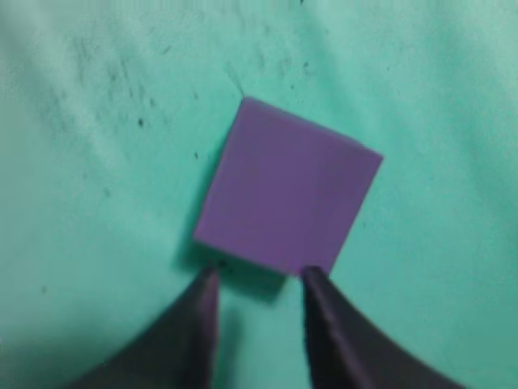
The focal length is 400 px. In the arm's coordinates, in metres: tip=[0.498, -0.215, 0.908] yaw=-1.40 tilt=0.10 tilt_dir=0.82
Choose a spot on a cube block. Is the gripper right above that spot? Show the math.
Cube block: at (287, 199)
Going straight down, the gripper lands at: (260, 216)
Error right in the image ≈ 0.010 m
Error up in the image ≈ 0.006 m
Image right, in the arm's axes = (cos(yaw), sin(yaw)) = (cos(-1.40), sin(-1.40)) = (0.170, -0.985)
Image up, in the arm's axes = (-sin(yaw), cos(yaw)) = (0.985, 0.170)
Move = error right × image right + error up × image up = 0.010 × (0.170, -0.985) + 0.006 × (0.985, 0.170) = (0.008, -0.009) m
Target = tip + move = (0.498, -0.215) + (0.008, -0.009) = (0.506, -0.224) m
Distance to move = √(0.008² + (-0.009)²) = 0.012 m
Lined up (within 0.02 m)? 0.012 < 0.02, so yes
